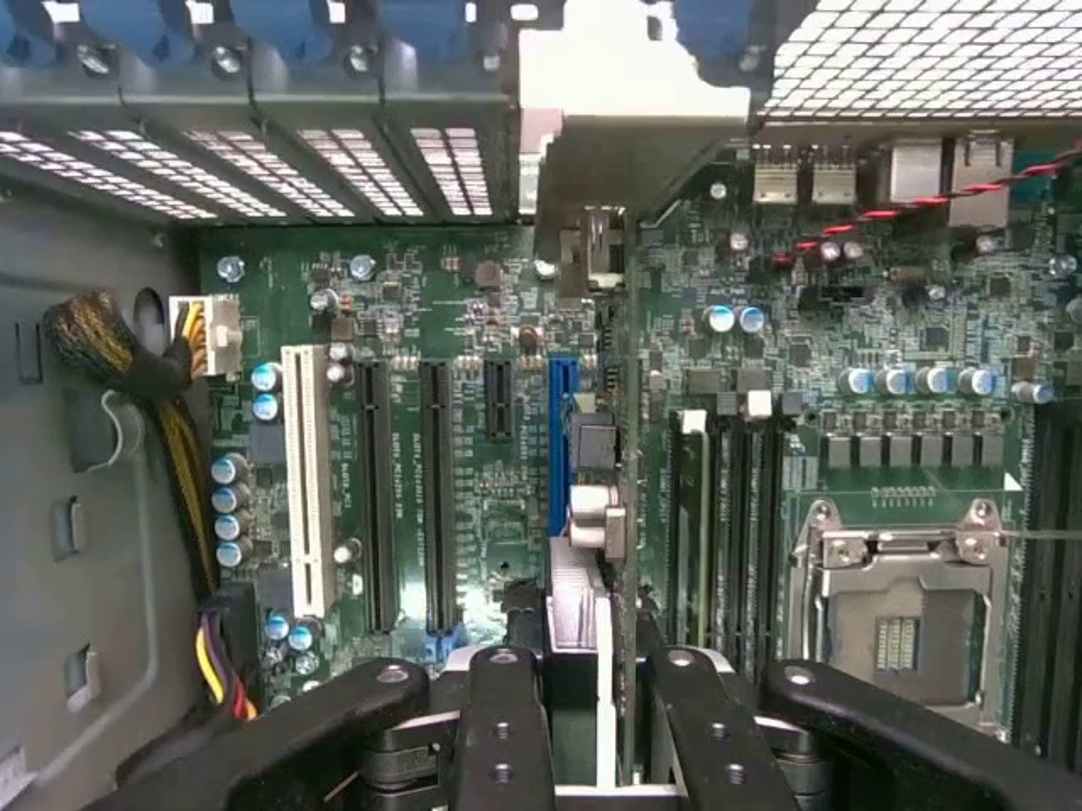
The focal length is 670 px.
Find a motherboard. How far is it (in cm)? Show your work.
Location: (832, 392)
Edges: (214, 416), (1031, 454)
Span in pixels = √((1031 − 214)² + (454 − 416)²) = 818 px
True span ≈ 27.3 cm
Distance = focal length × true span ÷ span in pixels = 670 × 27.3 ÷ 818 = 22.4 cm
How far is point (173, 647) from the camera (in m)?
0.205
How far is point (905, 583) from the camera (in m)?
0.224
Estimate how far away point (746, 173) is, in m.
0.200
